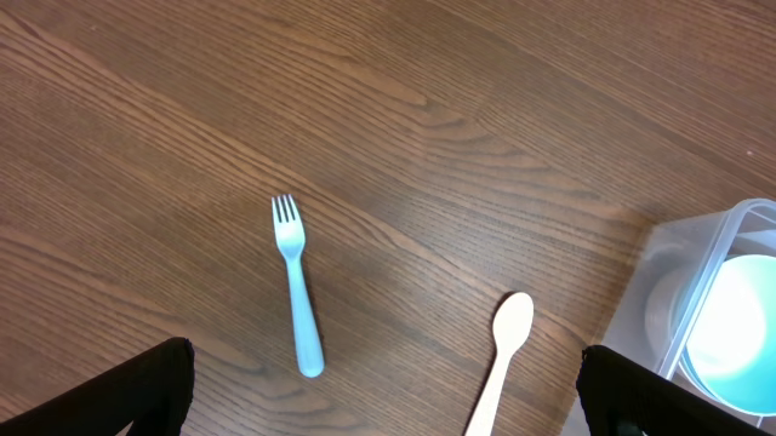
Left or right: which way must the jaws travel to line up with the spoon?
Right
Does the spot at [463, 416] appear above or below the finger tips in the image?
Below
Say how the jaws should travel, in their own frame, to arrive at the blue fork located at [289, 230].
Left by 8.7 cm, down by 8.9 cm, forward by 23.4 cm
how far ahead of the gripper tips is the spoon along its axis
20.1 cm
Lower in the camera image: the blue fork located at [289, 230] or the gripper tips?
The gripper tips
